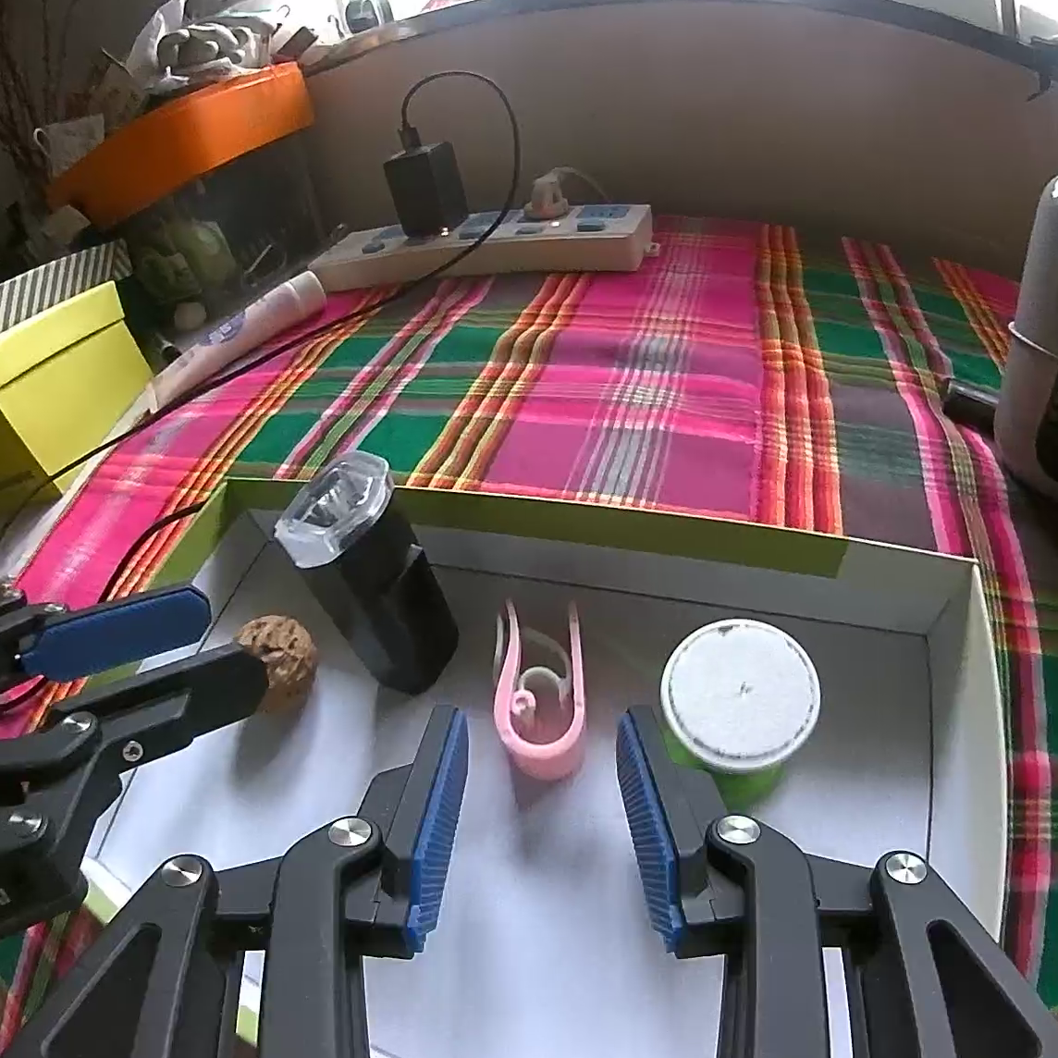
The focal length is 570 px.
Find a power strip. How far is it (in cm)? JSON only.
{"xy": [563, 247], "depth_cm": 31.1}
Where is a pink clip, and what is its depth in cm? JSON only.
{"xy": [541, 700], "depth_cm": 13.7}
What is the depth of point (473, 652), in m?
0.164
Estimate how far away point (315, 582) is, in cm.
12.0
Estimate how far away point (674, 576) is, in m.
0.154
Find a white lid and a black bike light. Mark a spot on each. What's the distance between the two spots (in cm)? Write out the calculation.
White lid: at (739, 691), depth: about 11.1 cm
Black bike light: at (375, 580), depth: about 12.3 cm
Gap across the image: about 8.1 cm
Depth gap = 12.3 - 11.1 = 1.2 cm
Straight-line distance = sqrt(gap across the image^2 + depth gap^2) = sqrt(8.1^2 + 1.2^2) = 8.2 cm
